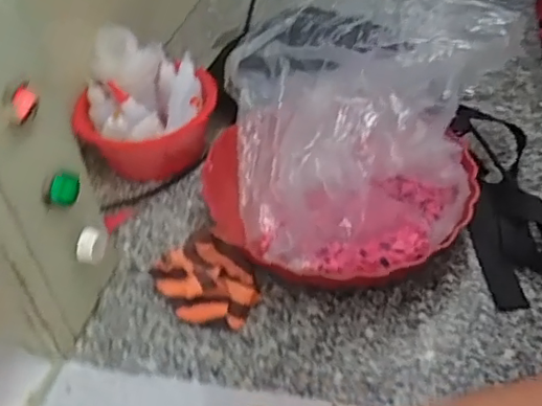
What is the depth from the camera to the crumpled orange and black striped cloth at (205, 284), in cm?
54.9
